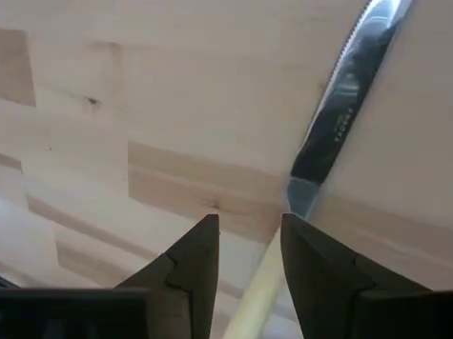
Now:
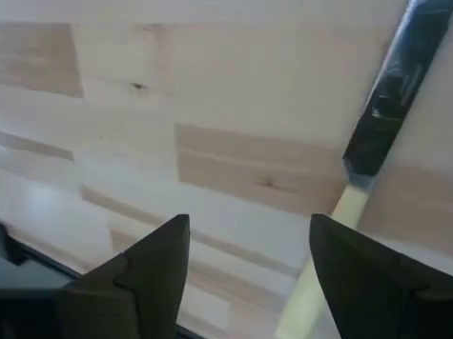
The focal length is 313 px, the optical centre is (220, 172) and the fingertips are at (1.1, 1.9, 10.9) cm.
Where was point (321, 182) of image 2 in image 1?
[263, 207]
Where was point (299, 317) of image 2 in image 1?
[243, 334]
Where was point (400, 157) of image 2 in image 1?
[335, 186]
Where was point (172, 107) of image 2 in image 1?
[125, 124]
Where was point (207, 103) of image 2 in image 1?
[159, 123]
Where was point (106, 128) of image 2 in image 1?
[57, 139]
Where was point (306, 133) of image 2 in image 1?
[250, 161]
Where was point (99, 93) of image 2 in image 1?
[52, 104]
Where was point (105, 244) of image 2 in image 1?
[51, 258]
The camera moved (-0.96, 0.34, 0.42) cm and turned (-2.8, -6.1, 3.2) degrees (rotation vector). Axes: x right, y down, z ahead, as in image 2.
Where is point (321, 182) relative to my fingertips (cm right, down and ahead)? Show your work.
In image 1: (263, 207)
Lens distortion: small
Without the rotation = (263, 207) rotated by (2.8, 6.1, -3.2) degrees = (299, 189)
Shift in x = 299 - 321 = -22 px
Pixels from centre = 299 - 220 = 79 px
Depth = (focal length · move right - pixels from centre · move ahead) / shift = (313 · (-0.96) - 79 · 0.42) / (-22) = (-300.48 - 33.18) / (-22) = -333.66 / (-22) = 15.2 cm
Right of the camera = (x - centre x) · depth / focal length = (321 - 220) · 15.2 / 313 = 4.9 cm
Down from the camera = (y - centre y) · depth / focal length = (182 - 172) · 15.2 / 313 = 0.5 cm
Offset = (right, down, depth) - fingertips = (4.9, 0.5, 15.2) - (1.1, 1.9, 10.9) = (3.8, -1.4, 4.3) cm
Would the fingertips close on that exact spot? no
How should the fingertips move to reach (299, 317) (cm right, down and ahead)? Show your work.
In image 1: (243, 334)
Lens distortion: small, but there's too little parallax to triangulate reliably
Depth by eye ≈ 17.6 cm
Right of the camera = (x - centre x) · depth / focal length = (299 - 220) · 17.6 / 313 = 4.4 cm
Down from the camera = (y - centre y) · depth / focal length = (317 - 172) · 17.6 / 313 = 8.2 cm
Offset = (right, down, depth) - fingertips = (4.4, 8.2, 17.6) - (1.1, 1.9, 10.9) = (3.3, 6.3, 6.7) cm
Would the fingertips close on that exact spot? no
